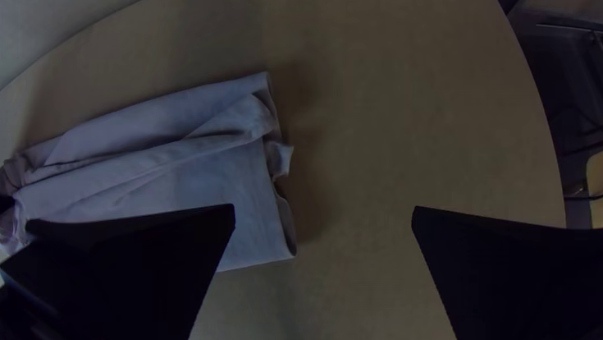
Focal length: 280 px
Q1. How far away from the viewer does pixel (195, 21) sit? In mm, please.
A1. 292 mm

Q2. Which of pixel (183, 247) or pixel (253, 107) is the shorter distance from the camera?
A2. Pixel (183, 247)

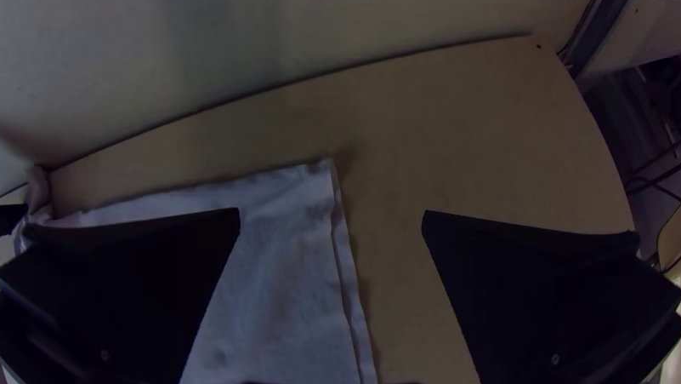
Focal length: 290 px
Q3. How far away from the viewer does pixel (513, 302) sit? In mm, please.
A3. 59 mm

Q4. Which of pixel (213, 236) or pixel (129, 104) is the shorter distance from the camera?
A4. Pixel (213, 236)

